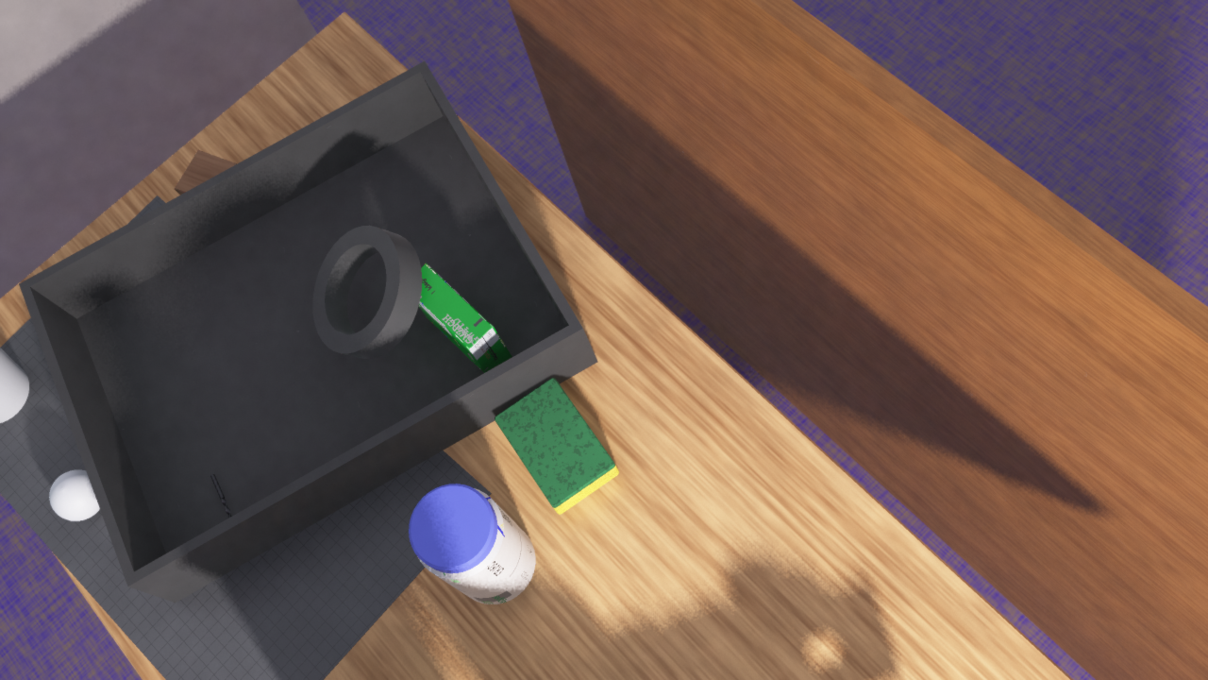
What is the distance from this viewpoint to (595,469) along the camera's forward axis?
934 millimetres

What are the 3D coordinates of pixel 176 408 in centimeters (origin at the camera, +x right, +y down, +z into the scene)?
(-37.4, 6.0, 103.9)

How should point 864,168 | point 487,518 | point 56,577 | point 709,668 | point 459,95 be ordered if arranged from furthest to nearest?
point 459,95
point 56,577
point 864,168
point 709,668
point 487,518

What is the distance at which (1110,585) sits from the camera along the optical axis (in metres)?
1.21

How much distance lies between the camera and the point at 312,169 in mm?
1080

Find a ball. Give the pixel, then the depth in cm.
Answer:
(74, 496), 98.2 cm

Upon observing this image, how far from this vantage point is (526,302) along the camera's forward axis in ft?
3.36

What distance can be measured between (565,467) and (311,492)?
20.0 cm

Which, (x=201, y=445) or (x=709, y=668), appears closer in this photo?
(x=709, y=668)

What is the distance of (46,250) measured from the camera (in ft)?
4.63

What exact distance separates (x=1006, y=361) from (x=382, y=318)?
52.1cm

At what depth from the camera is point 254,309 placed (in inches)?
41.87

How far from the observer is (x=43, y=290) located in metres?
1.03

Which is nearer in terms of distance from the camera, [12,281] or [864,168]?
[864,168]

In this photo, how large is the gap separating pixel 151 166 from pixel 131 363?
0.46 metres

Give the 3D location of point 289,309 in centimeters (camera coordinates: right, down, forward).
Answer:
(-28.0, -2.7, 105.8)

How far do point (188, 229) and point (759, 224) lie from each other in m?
0.56

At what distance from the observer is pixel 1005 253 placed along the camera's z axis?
2.847ft
